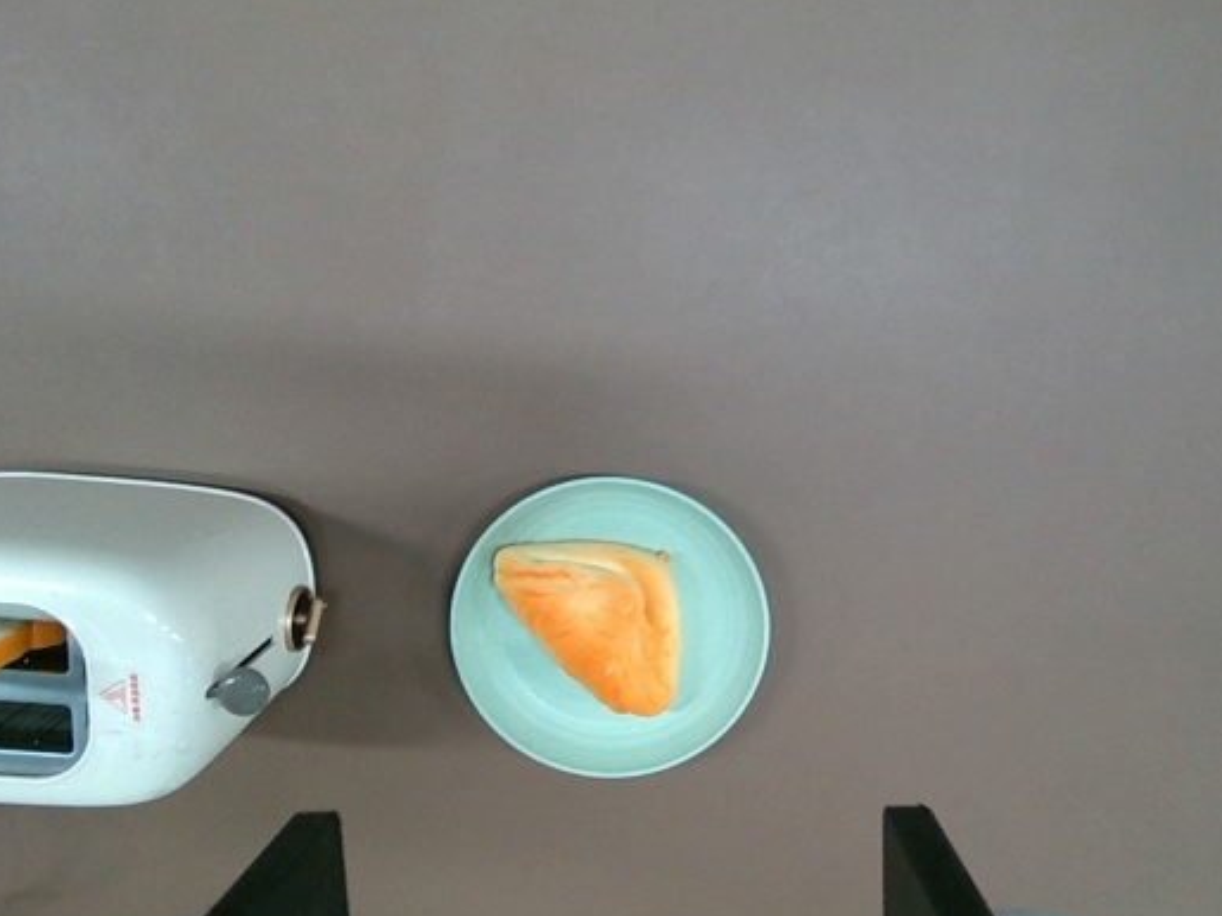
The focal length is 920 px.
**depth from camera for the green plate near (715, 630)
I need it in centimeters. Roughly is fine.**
59 cm.

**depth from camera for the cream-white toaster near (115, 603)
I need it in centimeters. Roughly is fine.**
42 cm.

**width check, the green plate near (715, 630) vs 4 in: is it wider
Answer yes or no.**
Yes.

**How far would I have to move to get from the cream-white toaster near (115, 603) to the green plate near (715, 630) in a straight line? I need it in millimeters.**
332 mm.

